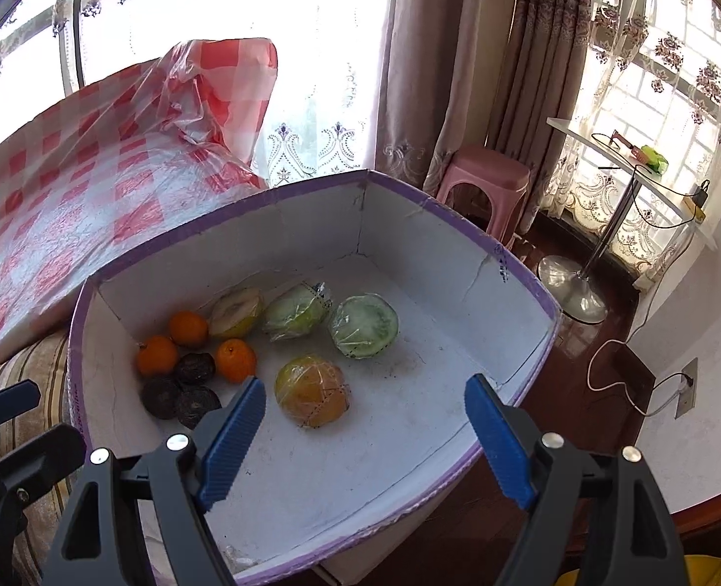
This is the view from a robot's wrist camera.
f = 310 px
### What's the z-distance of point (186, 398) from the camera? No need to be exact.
around 21 centimetres

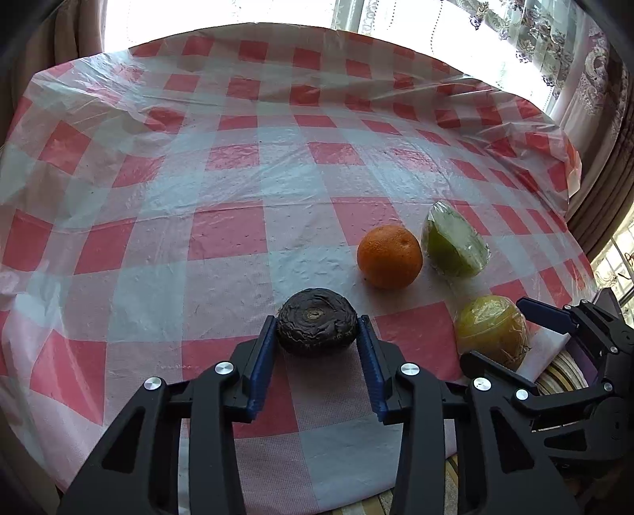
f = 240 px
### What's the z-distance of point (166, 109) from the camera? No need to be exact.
around 25 centimetres

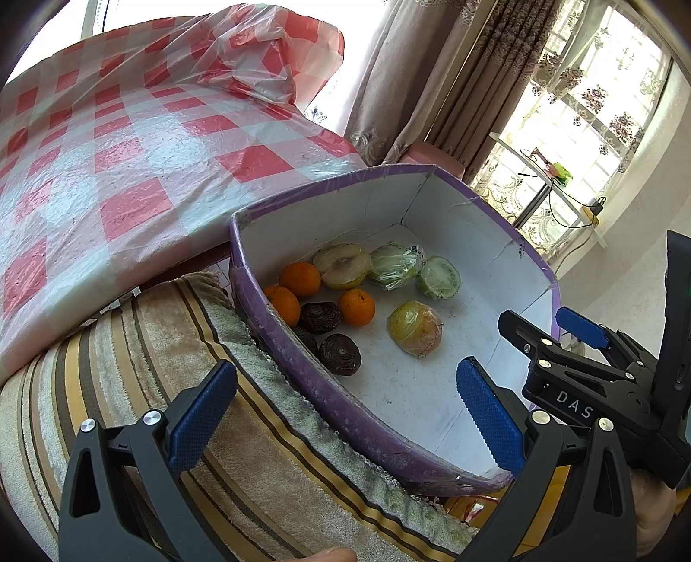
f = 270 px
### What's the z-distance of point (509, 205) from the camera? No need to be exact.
around 149 centimetres

